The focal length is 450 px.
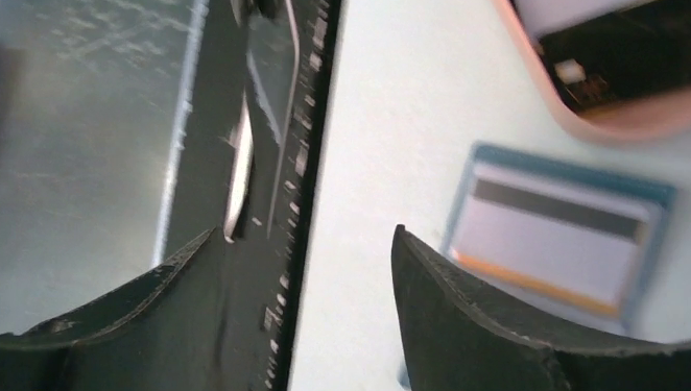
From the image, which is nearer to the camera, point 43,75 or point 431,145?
point 431,145

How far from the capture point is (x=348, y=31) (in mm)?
331

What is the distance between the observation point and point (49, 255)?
0.419 metres

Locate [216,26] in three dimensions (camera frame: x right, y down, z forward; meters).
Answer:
(-0.110, -0.144, 0.374)

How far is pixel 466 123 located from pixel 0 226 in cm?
48.4

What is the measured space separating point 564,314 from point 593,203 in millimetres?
62

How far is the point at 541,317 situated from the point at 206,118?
33.1 centimetres

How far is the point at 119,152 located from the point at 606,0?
1.270 feet

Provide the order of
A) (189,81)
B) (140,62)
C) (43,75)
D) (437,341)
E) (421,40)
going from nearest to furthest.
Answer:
(437,341) < (421,40) < (189,81) < (140,62) < (43,75)

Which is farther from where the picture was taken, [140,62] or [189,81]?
[140,62]

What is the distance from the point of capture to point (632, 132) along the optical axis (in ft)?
0.746

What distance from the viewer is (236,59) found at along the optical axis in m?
0.361

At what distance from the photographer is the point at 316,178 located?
0.327m

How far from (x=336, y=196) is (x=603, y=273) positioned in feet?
0.540

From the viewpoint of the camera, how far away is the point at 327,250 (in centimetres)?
31.6

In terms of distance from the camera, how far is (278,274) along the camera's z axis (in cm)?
32.6

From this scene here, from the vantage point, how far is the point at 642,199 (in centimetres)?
24.0

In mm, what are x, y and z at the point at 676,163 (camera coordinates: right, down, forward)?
(174, -17, 248)

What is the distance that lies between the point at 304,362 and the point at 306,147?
0.153 metres

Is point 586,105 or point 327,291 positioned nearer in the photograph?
point 586,105

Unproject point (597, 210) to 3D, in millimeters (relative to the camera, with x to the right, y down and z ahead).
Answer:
(132, 8, 246)

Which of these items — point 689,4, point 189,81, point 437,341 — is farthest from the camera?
point 189,81

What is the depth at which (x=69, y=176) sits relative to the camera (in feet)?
1.384
